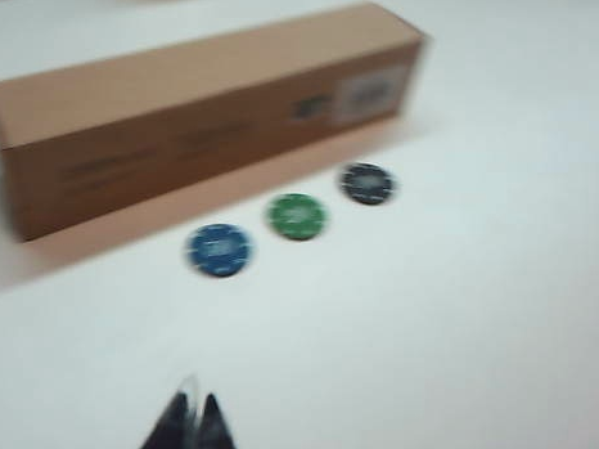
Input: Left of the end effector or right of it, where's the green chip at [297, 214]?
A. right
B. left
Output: A.
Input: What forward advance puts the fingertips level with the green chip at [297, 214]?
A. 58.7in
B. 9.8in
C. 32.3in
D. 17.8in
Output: B.
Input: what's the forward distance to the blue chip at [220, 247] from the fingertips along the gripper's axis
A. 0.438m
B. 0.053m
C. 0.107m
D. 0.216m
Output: D.
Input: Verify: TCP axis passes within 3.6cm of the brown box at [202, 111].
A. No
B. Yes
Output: A.
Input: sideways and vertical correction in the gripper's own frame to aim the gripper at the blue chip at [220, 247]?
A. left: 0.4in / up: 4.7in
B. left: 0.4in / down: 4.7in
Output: B.
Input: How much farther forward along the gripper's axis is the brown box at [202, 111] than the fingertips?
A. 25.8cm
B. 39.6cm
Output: A.
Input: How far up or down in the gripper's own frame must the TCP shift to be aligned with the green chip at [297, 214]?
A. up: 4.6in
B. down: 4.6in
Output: B.
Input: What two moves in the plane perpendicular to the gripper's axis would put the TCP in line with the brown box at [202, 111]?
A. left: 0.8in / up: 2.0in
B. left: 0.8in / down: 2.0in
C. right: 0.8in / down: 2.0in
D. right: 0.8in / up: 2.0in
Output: B.
